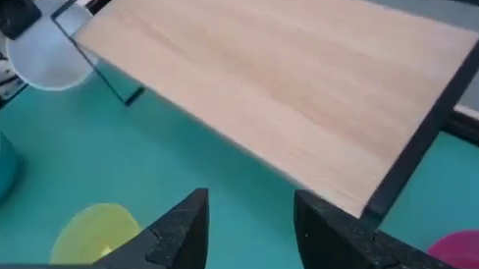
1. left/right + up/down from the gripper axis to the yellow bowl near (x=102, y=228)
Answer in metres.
0.166 metres left, then 0.185 metres down
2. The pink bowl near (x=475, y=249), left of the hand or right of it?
Right
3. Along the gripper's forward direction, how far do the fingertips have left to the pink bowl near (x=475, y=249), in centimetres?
Approx. 15.6 centimetres
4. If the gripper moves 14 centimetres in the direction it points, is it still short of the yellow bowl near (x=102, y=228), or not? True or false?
True
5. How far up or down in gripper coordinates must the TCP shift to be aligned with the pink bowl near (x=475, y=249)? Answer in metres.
0.144 metres down
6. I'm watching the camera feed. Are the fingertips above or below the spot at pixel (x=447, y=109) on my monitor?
Below
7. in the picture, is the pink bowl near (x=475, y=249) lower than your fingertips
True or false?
True
